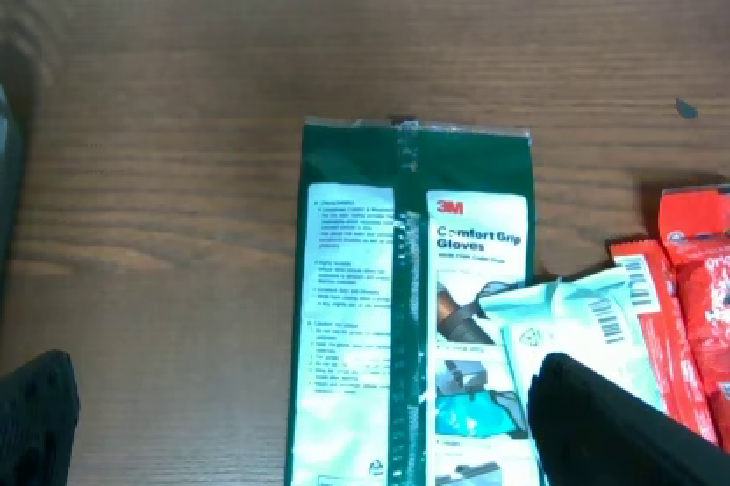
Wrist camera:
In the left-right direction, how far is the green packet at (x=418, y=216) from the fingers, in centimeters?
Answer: 6.9 right
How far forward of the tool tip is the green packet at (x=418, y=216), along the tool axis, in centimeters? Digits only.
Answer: 21.8
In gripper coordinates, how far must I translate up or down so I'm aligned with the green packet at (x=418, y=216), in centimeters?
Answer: 9.1 down
